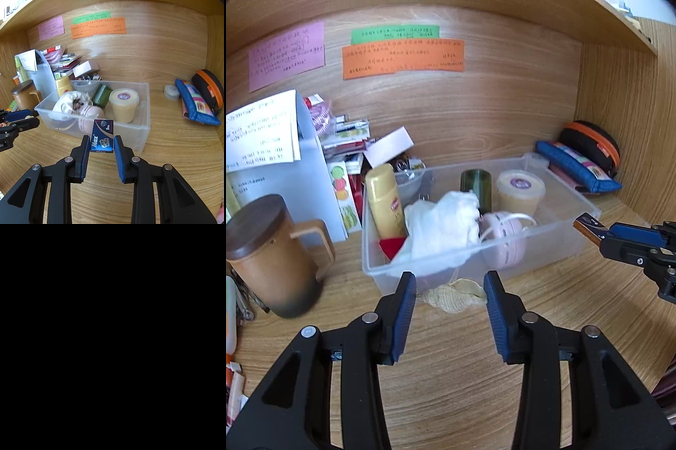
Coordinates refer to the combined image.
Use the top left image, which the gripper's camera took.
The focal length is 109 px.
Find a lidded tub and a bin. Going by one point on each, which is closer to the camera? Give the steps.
Lidded tub: pixel (124, 102), depth: about 22.5 cm
Bin: pixel (139, 134), depth: about 16.3 cm
Comparison: 16.3 < 22.5
Closer: bin
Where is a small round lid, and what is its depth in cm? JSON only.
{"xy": [171, 90], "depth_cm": 32.1}
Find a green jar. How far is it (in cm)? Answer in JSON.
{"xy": [102, 96], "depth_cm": 26.4}
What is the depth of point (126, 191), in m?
0.141
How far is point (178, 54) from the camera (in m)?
0.266
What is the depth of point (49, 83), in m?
0.357
